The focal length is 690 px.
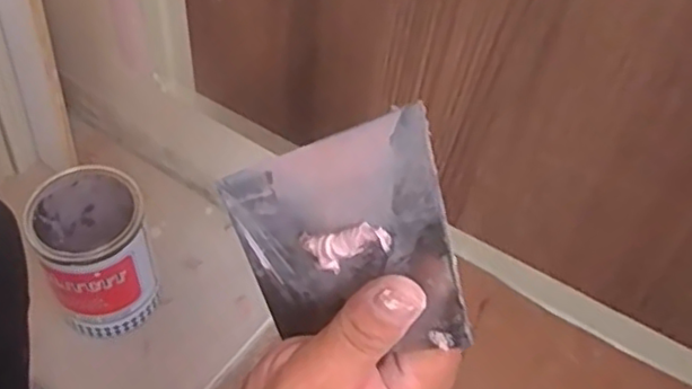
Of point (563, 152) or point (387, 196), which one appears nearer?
point (387, 196)

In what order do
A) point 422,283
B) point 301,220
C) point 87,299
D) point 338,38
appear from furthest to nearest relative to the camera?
1. point 87,299
2. point 338,38
3. point 301,220
4. point 422,283

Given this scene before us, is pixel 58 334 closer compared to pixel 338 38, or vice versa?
pixel 338 38

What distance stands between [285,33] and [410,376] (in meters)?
0.197

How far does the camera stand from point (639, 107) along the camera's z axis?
0.293 metres

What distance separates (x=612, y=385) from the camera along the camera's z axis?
1.729 feet

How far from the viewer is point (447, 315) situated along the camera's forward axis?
0.266 metres

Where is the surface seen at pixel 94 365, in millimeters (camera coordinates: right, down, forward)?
(-358, 246, 938)

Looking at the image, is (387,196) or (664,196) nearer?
(387,196)

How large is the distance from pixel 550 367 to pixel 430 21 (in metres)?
0.333

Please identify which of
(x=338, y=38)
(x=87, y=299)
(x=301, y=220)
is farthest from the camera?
(x=87, y=299)

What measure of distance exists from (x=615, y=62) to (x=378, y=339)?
0.139m

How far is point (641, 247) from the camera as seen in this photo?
0.340m

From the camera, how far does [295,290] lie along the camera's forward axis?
1.032ft

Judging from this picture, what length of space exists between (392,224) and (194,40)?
8.65 inches

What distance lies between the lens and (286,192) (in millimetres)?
307

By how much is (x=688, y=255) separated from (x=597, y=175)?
0.165 ft

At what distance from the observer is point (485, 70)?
0.321 m

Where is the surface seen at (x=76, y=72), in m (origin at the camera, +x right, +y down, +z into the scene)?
(-0.443, -0.202, 1.069)

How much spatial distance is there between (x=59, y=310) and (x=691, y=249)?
876mm

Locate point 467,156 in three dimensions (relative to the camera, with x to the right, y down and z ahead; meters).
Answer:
(0.058, -0.019, 0.359)

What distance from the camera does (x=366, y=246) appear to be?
283 mm

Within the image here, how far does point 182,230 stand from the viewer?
1.108m
